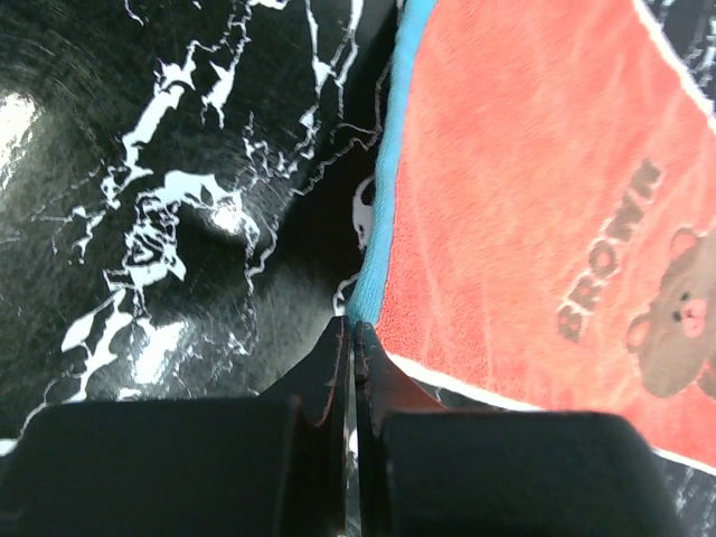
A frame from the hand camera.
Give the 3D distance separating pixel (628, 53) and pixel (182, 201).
275 millimetres.
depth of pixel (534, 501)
30 millimetres.
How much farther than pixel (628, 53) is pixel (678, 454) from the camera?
109 millimetres.
